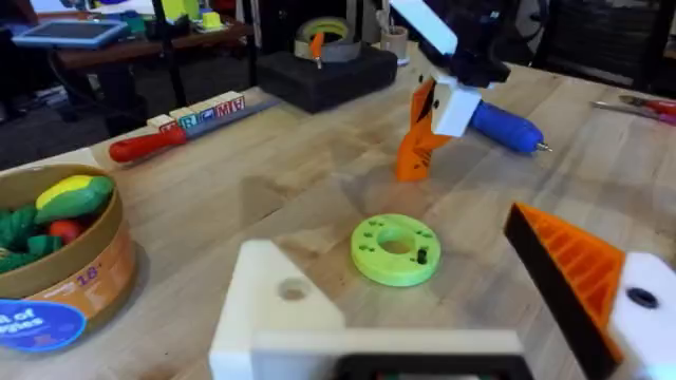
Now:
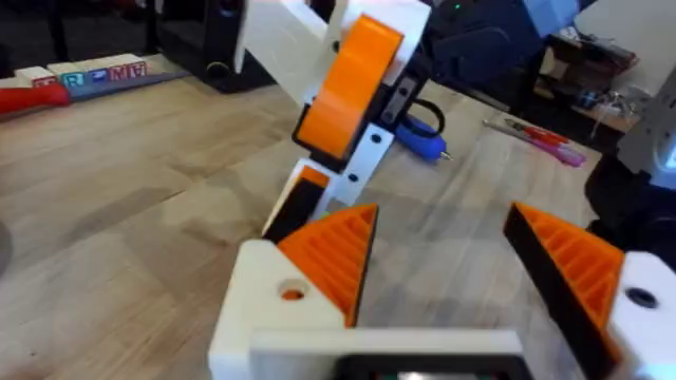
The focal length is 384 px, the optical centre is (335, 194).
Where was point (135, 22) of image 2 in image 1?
[241, 58]
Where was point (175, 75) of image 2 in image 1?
[269, 104]
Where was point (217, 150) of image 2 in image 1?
[306, 168]
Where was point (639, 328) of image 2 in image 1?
on the gripper
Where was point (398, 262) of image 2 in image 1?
[492, 264]
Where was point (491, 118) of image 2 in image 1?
[602, 98]
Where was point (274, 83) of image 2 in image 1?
[355, 97]
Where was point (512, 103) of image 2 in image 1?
[635, 75]
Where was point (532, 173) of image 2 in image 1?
[660, 154]
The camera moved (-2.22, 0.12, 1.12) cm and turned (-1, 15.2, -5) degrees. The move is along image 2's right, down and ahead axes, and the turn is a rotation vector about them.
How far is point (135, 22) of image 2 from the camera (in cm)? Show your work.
Match in image 1: (241, 58)
Lens distortion: small
Corrected for the turn = (241, 58) rotated by (1, -15.2, 5) degrees = (136, 22)
Parallax in x = 136 - 135 = 1 px, too small to triangulate
Depth ≈ 297.9 cm
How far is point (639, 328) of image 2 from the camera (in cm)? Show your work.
Match in image 1: it moves with the camera, so can't triangulate
Depth ≈ 9.9 cm
